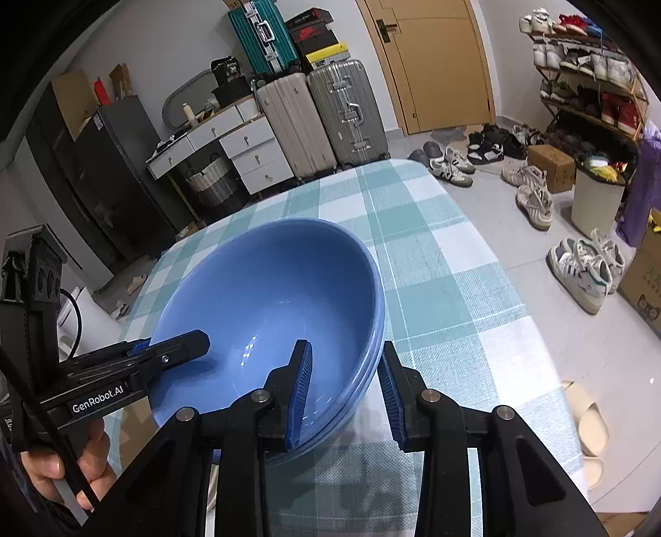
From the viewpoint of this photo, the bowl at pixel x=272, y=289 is 0.229 metres away.
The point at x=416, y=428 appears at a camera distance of 0.065 metres.
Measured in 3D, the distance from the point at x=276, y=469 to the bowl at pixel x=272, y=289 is 0.177 metres.
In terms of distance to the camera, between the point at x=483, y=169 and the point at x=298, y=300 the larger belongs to the point at x=483, y=169.
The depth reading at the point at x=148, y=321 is 0.427 metres.
